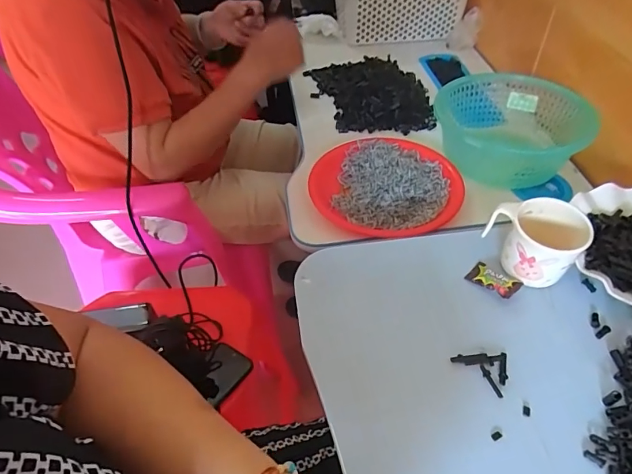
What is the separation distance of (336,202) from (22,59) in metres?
0.587

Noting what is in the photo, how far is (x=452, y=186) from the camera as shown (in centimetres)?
66.9

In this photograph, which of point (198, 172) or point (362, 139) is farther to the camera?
point (198, 172)

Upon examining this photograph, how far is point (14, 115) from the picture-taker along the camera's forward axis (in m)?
1.071

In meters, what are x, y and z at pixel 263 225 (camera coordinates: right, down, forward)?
(-0.111, -0.023, 0.944)

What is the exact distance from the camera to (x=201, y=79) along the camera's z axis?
3.275 feet

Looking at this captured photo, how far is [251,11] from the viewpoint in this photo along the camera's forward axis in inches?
34.08

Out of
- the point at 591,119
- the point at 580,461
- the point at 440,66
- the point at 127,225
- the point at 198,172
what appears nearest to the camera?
the point at 580,461

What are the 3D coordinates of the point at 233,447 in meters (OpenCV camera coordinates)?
(-0.053, 0.136, 0.275)

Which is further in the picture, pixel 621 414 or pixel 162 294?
pixel 162 294

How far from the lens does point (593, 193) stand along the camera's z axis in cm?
53.3

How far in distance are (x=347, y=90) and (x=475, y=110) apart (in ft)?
0.838

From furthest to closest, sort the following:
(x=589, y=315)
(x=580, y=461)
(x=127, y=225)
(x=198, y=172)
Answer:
(x=198, y=172)
(x=127, y=225)
(x=589, y=315)
(x=580, y=461)

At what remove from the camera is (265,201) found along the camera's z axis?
0.954m

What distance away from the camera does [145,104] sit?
2.489 feet

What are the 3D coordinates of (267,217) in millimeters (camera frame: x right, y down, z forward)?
(-101, -40, 942)

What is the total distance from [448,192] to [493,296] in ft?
0.810

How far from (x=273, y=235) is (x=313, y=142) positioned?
0.247m

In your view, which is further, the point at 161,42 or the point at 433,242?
the point at 161,42

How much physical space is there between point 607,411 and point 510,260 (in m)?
0.166

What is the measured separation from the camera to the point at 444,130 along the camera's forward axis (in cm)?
78.3

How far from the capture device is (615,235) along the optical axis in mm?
483

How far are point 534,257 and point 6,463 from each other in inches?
17.06
